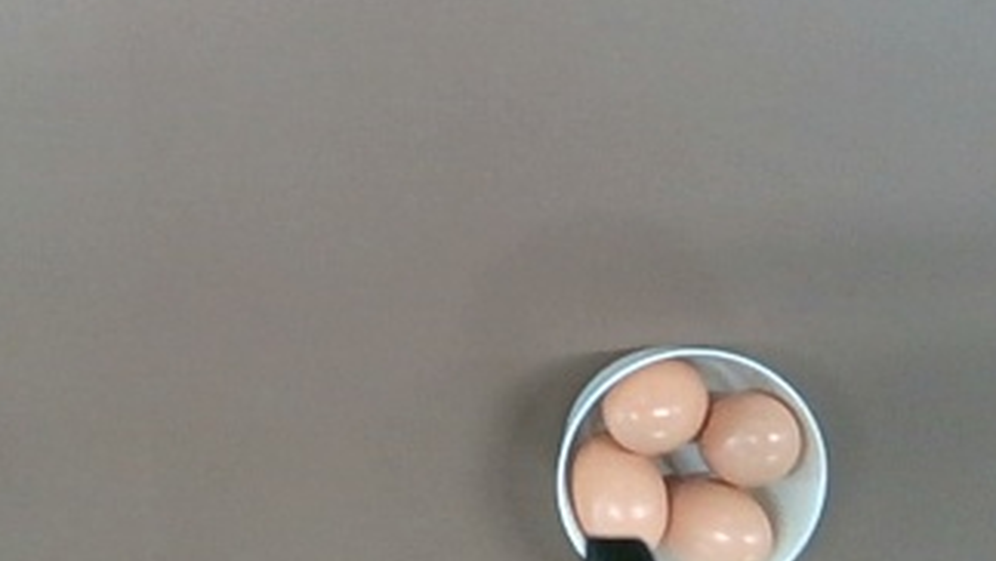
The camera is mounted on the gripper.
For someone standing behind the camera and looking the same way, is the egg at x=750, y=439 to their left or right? right
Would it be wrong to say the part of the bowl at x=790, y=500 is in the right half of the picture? no
